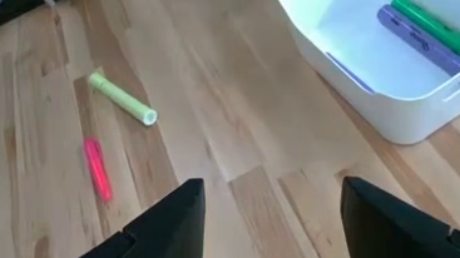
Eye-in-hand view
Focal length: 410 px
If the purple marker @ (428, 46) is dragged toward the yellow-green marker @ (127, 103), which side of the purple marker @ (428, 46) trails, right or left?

right

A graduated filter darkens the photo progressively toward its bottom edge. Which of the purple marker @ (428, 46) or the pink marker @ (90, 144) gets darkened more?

the pink marker

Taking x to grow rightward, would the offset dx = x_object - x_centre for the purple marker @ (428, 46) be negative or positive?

positive

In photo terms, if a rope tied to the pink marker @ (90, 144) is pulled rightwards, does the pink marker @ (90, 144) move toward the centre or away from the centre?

toward the centre

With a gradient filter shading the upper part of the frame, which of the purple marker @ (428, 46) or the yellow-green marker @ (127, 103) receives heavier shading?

the purple marker

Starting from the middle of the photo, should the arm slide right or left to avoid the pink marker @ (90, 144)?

right

